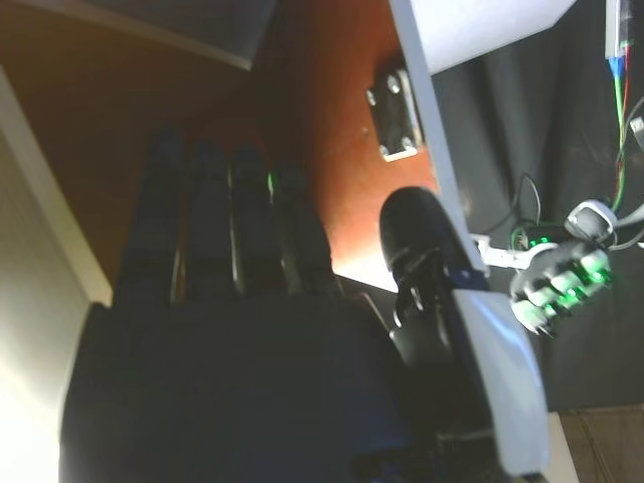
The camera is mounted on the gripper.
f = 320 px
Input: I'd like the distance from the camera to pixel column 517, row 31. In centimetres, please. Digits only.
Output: 56.1
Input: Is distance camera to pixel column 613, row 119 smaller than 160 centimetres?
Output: yep
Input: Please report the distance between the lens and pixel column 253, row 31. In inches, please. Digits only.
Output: 11.4
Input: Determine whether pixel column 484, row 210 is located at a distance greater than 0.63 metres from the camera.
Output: yep
